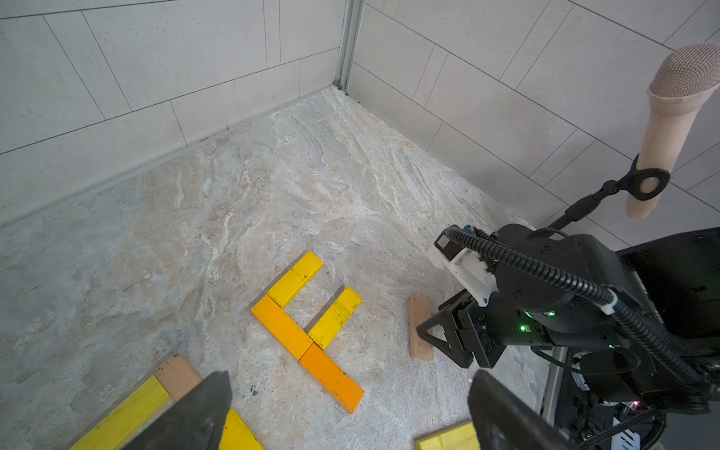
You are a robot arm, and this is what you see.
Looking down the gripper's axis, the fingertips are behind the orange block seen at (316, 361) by 154 mm.
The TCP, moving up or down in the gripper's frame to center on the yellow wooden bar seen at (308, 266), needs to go 124 mm down.
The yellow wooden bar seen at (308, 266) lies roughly 292 mm from the fingertips.
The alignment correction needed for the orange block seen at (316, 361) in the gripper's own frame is 42 mm left and 188 mm down.
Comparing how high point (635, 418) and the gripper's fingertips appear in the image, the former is lower.
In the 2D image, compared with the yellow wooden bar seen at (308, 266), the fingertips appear lower.
